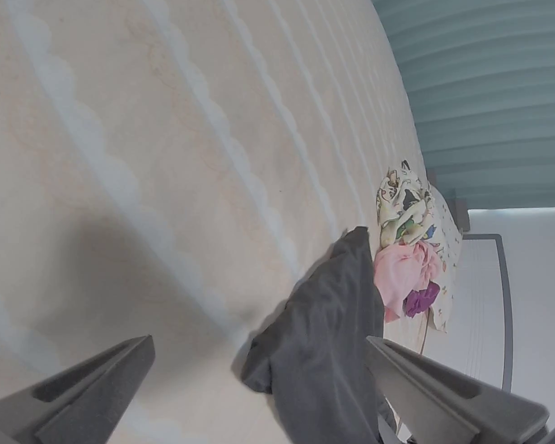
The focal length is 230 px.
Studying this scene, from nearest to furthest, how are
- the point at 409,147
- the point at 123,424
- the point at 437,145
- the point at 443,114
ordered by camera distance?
the point at 123,424 < the point at 409,147 < the point at 443,114 < the point at 437,145

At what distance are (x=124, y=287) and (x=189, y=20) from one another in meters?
0.169

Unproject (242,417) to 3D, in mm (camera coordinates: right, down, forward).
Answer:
(-23, 146, 142)

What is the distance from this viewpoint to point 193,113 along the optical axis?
12.5 centimetres

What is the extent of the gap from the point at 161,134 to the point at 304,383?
0.200 metres

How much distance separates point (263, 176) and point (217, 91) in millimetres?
67

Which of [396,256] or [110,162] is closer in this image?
[110,162]

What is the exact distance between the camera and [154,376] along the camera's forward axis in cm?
9.8

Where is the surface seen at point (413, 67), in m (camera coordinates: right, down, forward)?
(0.829, -0.923, 1.158)

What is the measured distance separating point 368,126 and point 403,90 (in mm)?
830

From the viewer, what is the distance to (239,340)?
14.4 cm

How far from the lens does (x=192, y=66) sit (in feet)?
0.407

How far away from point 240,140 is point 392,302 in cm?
32.2

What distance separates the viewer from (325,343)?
18.2 centimetres

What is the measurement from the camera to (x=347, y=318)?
0.212m

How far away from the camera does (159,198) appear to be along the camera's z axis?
10.8 cm

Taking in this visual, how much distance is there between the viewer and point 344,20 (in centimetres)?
37.7

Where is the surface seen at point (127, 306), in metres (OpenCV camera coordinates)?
(-0.069, 0.039, 0.092)

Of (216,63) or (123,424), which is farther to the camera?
(216,63)

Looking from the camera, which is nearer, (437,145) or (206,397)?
(206,397)

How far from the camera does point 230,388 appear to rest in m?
0.135

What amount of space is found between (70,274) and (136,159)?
0.199ft

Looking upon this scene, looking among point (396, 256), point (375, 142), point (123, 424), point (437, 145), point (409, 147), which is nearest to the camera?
point (123, 424)
